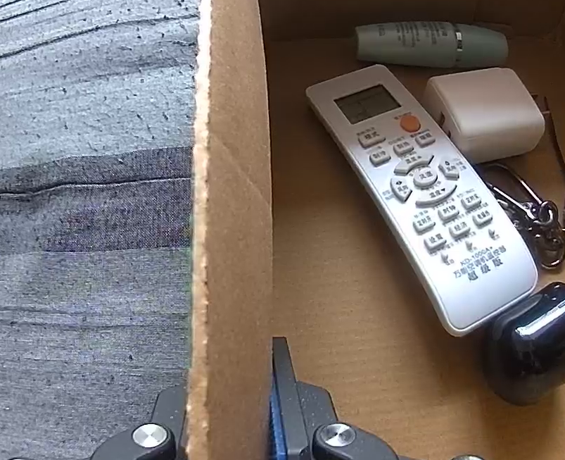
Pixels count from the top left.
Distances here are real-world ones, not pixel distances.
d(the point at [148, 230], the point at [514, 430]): 184 millimetres
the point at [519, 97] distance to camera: 181 millimetres
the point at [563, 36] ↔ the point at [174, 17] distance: 257 millimetres
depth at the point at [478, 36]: 205 millimetres
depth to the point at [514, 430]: 150 millimetres
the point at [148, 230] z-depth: 191 millimetres
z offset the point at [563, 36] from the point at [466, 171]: 49 millimetres
